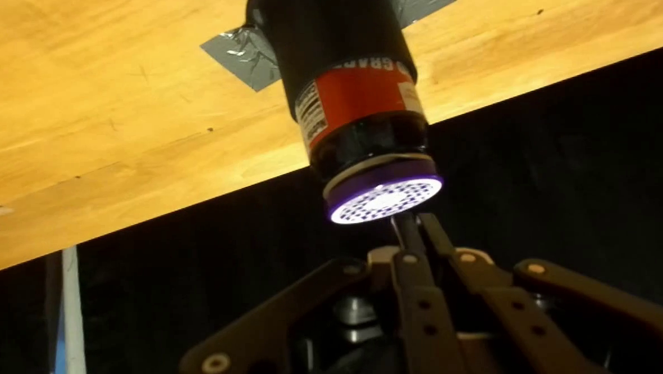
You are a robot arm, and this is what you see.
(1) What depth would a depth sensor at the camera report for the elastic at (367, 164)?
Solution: Around 20.0 cm.
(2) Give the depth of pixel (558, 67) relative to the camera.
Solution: Close to 43.1 cm.
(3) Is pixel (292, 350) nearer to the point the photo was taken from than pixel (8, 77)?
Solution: Yes.
